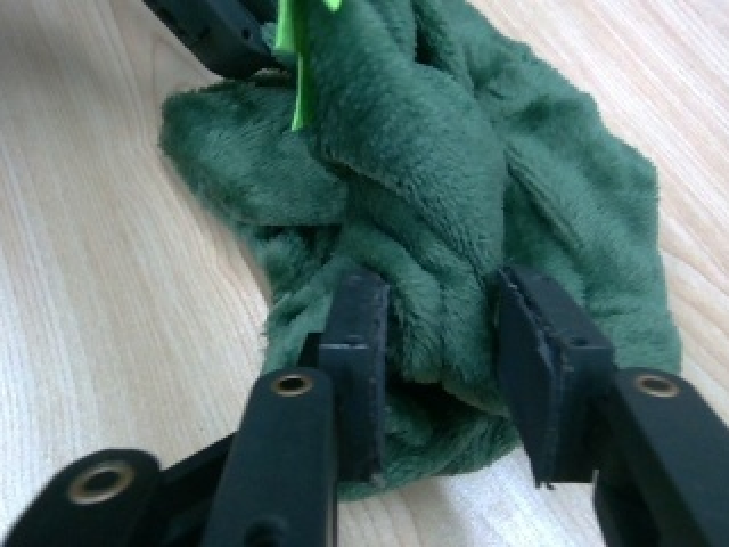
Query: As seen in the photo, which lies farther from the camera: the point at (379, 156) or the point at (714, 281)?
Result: point at (714, 281)
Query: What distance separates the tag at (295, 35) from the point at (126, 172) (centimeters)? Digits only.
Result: 9
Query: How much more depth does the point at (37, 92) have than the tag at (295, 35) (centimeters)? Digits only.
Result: 8
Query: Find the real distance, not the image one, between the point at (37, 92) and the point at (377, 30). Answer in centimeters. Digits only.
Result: 17
